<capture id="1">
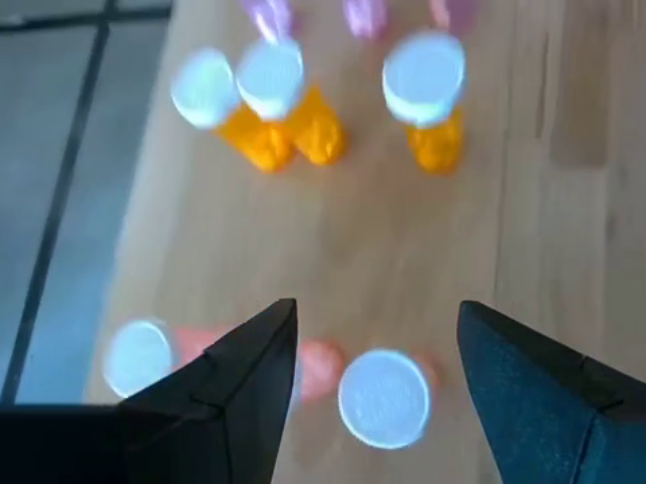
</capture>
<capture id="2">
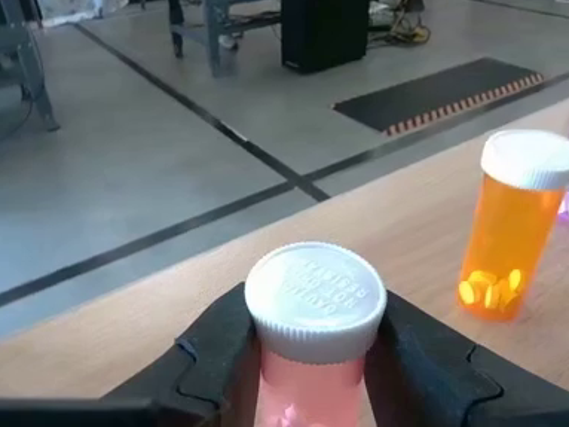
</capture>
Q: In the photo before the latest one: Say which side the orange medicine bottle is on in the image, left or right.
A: left
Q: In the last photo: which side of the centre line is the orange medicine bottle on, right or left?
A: right
